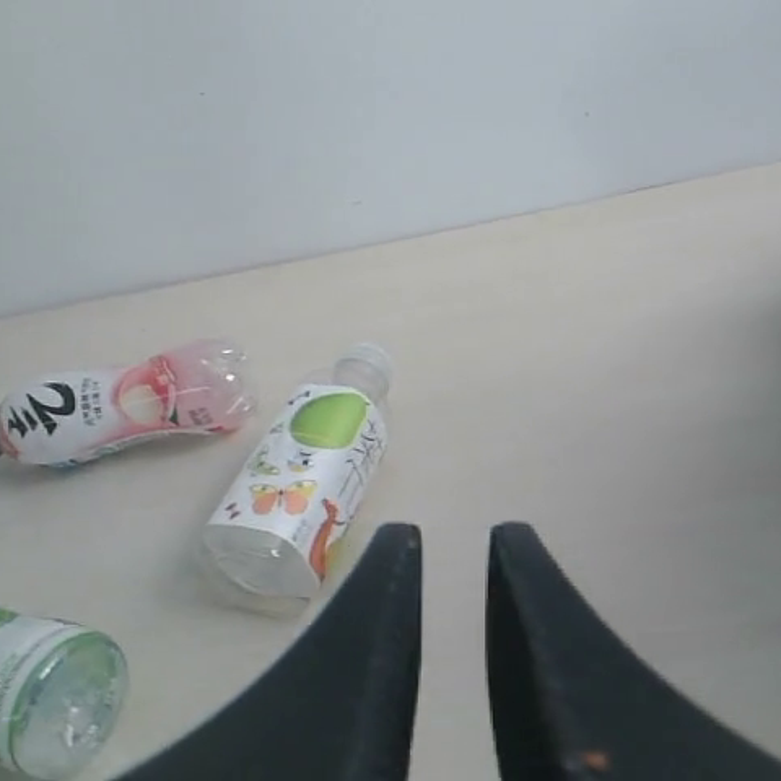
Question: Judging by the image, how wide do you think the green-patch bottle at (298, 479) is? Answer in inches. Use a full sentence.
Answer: A grasp on the green-patch bottle at (298, 479) requires a jaw opening of about 2.8 in.

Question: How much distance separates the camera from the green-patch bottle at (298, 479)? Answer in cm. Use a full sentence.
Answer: The estimated depth of the green-patch bottle at (298, 479) from the camera is 44.4 cm.

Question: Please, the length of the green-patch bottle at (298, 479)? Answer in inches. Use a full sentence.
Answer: The maximum extent of the green-patch bottle at (298, 479) is roughly 7.1 in.

